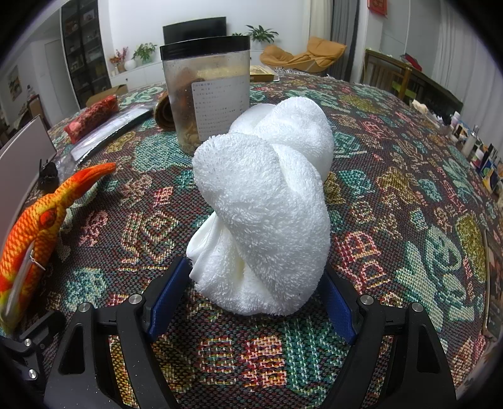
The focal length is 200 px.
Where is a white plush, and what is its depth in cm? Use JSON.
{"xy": [259, 253], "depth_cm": 6.4}
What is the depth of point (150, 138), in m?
0.207
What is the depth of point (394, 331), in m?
0.053
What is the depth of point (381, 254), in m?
0.112
